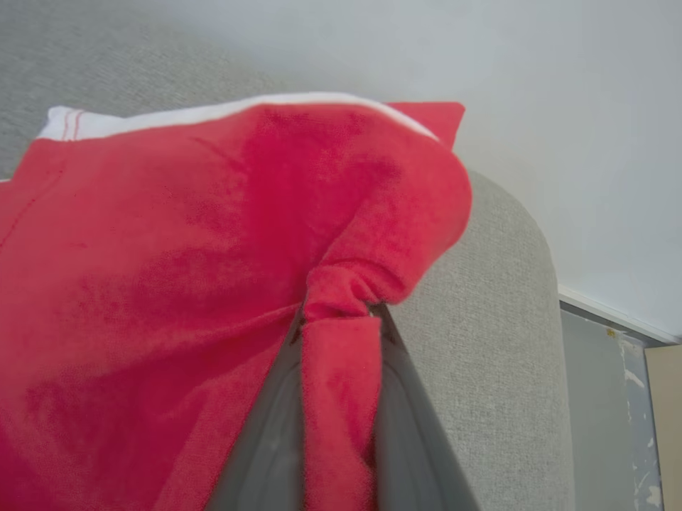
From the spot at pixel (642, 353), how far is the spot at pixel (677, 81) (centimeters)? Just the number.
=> 66.8
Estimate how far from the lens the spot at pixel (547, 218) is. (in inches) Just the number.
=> 18.8
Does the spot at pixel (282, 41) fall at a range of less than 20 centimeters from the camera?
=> No
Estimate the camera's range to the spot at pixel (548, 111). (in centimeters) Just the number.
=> 34.6
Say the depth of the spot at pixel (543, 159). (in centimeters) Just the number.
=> 39.3
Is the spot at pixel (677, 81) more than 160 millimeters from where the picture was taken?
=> Yes
